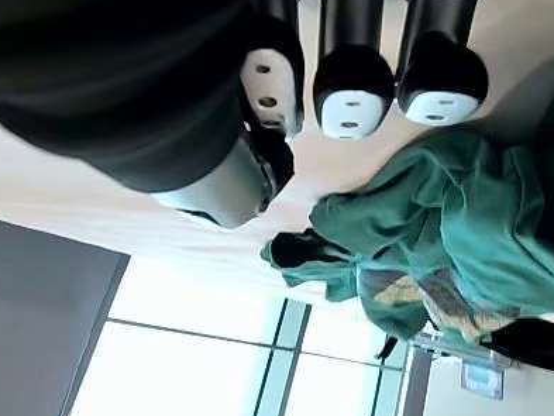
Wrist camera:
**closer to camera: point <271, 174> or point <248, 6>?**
point <248, 6>

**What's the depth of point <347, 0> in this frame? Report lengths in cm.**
9.1 cm

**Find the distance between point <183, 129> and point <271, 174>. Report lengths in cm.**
4.0 cm

